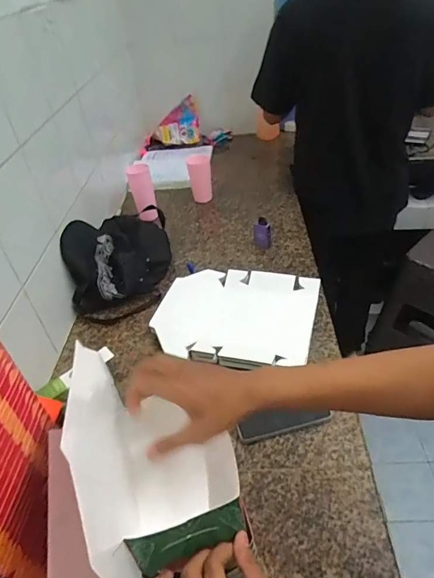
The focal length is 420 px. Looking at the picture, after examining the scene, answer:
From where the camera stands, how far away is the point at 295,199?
1392 mm

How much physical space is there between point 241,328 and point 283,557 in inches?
17.36

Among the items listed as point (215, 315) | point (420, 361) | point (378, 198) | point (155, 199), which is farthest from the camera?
point (378, 198)

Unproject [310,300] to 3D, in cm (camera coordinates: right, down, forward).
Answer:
(21.5, 2.5, 95.0)

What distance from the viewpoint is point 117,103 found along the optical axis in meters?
1.88

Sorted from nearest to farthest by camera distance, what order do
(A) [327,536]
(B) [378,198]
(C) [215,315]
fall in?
(A) [327,536]
(C) [215,315]
(B) [378,198]

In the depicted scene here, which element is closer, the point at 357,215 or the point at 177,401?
the point at 177,401

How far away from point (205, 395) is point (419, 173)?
4.767ft

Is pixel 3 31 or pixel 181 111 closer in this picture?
pixel 3 31

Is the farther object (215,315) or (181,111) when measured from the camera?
(181,111)

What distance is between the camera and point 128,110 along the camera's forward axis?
6.296ft

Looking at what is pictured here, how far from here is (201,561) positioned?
15.39 inches

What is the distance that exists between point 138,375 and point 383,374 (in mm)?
263

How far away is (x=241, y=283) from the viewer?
1.03m

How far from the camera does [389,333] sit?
195.4 centimetres

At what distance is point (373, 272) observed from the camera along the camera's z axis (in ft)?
6.46

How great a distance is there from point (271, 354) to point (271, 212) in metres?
0.59

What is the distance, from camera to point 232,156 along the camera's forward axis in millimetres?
1713

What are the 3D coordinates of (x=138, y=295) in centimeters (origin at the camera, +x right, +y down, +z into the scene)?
(-19.7, 1.6, 103.8)

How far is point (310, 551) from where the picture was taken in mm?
582

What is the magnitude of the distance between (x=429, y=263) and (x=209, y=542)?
4.267 ft

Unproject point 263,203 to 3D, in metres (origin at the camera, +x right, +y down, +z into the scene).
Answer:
(0.151, -0.278, 1.348)
